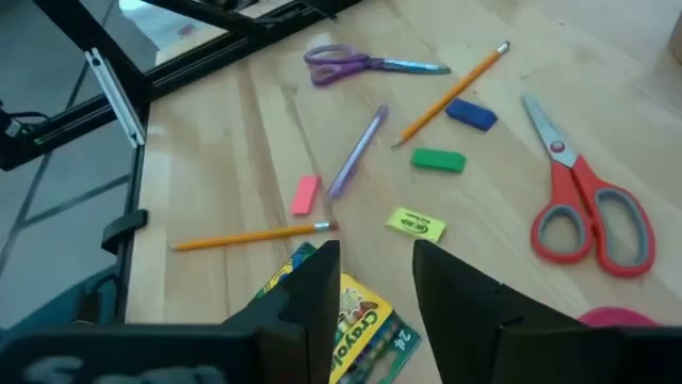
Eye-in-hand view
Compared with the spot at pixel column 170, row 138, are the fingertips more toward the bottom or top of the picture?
bottom

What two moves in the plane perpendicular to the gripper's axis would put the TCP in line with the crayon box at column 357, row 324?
0.1 cm left, then 11.3 cm down

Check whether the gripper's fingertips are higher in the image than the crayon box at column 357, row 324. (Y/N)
Y

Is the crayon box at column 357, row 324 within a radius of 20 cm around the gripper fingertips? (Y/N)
Y

